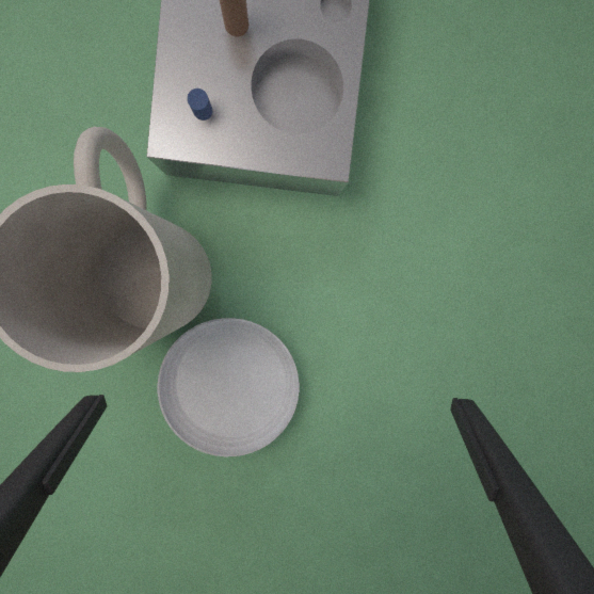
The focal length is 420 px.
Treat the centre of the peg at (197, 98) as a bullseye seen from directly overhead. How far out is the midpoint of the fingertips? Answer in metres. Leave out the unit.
0.138
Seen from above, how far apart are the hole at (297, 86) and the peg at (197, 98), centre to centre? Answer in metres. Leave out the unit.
0.055
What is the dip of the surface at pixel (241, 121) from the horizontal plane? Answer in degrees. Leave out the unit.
0
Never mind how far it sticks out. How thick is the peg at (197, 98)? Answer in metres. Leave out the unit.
0.011
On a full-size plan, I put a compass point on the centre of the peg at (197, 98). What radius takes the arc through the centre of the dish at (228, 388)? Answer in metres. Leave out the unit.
0.164
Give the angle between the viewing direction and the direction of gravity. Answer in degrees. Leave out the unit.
4
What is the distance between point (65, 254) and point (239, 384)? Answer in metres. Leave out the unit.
0.131
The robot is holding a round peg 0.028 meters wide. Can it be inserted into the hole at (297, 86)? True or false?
True
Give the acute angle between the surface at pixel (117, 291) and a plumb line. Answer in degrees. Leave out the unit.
90
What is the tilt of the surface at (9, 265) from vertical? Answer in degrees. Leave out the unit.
0
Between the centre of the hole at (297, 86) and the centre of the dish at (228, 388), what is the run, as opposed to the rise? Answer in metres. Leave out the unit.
0.183
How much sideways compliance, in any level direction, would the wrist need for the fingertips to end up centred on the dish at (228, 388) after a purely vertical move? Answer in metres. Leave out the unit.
0.045
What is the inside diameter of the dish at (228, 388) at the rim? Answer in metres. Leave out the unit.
0.088
